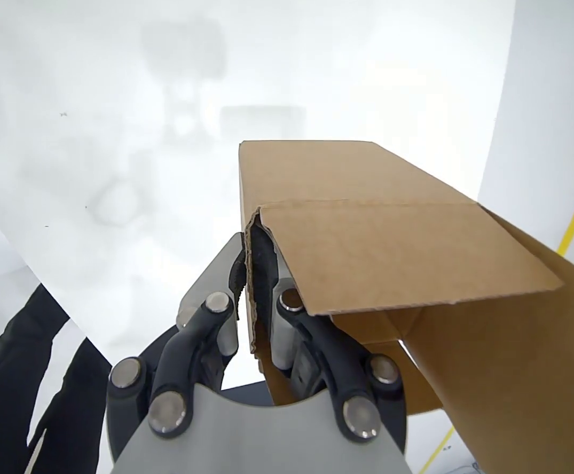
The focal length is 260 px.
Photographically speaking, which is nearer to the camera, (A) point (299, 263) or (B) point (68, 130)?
(A) point (299, 263)

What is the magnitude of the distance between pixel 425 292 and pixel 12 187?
0.357 meters

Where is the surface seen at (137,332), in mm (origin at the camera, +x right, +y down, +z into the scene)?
(-221, 140, 356)

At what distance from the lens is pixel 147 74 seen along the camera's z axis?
0.213 m

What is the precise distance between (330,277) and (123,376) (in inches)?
2.54

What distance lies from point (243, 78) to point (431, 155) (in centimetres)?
23.1

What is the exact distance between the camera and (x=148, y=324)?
1.154 feet

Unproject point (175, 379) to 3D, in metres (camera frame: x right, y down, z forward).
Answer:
(-0.028, 0.036, 0.061)

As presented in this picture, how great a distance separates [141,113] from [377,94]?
0.232 meters

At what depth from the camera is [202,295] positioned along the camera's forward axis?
0.093 meters

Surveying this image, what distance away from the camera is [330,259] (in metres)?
0.085

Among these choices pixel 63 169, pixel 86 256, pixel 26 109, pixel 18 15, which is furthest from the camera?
pixel 86 256

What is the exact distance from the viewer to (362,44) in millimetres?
238

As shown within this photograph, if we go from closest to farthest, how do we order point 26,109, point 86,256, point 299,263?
1. point 299,263
2. point 26,109
3. point 86,256

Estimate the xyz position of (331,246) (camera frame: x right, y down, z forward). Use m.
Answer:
(0.014, 0.003, 0.089)

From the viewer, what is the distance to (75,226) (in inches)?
10.32

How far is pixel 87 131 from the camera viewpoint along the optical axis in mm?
223

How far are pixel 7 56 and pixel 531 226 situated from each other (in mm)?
1949

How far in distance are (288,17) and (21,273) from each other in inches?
56.36

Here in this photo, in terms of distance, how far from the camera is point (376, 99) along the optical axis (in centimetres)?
26.6

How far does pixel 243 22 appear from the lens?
21.2 centimetres

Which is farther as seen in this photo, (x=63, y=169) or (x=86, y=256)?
(x=86, y=256)

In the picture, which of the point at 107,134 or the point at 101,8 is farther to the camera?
the point at 107,134
